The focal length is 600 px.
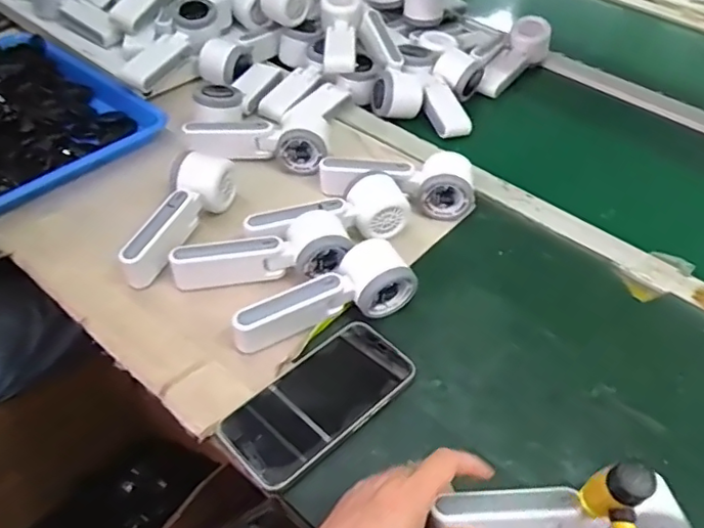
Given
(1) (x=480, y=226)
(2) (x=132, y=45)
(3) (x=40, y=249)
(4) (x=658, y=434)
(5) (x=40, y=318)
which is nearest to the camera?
(4) (x=658, y=434)

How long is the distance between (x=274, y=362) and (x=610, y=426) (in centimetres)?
28.5

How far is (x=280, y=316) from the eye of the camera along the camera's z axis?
1.678 ft

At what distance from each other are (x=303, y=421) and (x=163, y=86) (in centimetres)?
50.8

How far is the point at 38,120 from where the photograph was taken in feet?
2.29

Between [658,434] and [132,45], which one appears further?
[132,45]

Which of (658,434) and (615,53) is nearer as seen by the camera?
(658,434)

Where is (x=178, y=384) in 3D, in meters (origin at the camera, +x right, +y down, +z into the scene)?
(-0.145, 0.100, 0.500)

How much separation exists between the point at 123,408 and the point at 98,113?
0.49m

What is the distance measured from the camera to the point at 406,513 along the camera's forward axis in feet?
1.19

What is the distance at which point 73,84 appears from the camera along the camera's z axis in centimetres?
75.1

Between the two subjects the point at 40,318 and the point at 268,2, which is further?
the point at 268,2

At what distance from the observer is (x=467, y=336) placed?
0.55 m

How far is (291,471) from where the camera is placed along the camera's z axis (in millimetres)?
445

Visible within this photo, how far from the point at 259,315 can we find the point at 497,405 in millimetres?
215

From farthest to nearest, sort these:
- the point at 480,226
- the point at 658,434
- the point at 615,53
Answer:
the point at 615,53, the point at 480,226, the point at 658,434

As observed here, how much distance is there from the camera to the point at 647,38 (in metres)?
1.22

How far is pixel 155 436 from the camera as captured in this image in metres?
1.03

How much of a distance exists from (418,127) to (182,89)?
0.32 meters

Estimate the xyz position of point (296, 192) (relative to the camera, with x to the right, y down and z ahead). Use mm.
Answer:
(-64, -82, 692)

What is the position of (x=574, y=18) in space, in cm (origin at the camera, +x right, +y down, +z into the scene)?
(46.1, -50.8, 124.1)

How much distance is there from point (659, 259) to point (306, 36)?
0.57 m

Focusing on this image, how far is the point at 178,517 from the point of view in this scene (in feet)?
2.30
